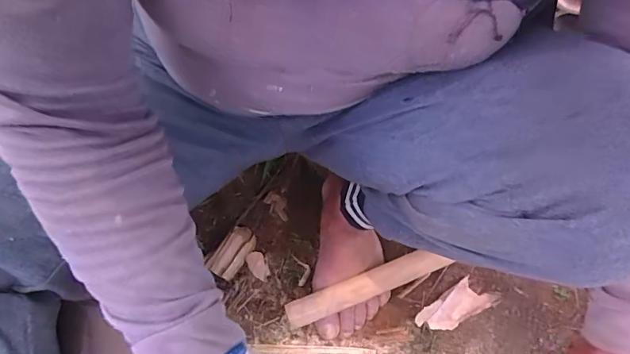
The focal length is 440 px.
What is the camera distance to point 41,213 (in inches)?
10.50

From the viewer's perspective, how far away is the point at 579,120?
0.787 feet

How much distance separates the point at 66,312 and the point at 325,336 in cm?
29.4

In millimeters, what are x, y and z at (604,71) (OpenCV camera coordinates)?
(168, -62, 257)

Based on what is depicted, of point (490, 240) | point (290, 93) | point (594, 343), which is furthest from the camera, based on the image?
point (594, 343)

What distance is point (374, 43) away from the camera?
0.27m

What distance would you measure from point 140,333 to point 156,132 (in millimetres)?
136

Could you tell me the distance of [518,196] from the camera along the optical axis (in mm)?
261

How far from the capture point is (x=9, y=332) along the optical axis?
33.8cm

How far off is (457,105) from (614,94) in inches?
3.43

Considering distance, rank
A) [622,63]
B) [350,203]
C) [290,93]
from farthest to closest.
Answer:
[350,203]
[290,93]
[622,63]

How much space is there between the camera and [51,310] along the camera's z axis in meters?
0.38

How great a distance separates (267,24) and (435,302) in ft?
1.47

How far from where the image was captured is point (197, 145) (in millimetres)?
439

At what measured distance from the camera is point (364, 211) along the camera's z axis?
1.646 ft

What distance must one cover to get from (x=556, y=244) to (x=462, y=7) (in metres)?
0.15

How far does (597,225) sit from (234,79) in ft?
0.84

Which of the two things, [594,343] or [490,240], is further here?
[594,343]

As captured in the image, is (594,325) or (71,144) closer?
(71,144)

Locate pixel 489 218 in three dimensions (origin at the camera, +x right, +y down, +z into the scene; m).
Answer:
(0.114, 0.027, 0.288)

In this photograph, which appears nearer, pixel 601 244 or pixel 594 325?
pixel 601 244

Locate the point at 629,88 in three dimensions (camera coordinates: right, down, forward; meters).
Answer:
(0.175, -0.049, 0.246)

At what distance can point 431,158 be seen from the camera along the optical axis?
1.012 feet
